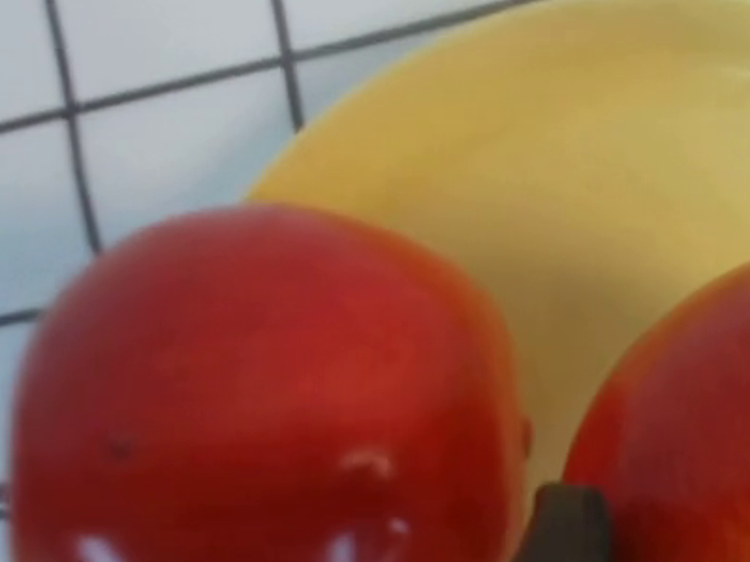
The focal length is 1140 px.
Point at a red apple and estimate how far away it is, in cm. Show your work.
Location: (265, 497)
Edges: (12, 470), (519, 470)
Apparent span = 519 - 12 = 507 px
Actual span ≈ 6.8 cm
Distance from the camera = focal length * actual span / apparent span = 1140 * 6.8 / 507 = 15.3 cm
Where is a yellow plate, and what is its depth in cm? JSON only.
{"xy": [600, 151], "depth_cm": 21.1}
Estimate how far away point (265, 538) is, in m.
0.14
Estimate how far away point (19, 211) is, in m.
0.24
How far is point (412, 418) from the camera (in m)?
0.15
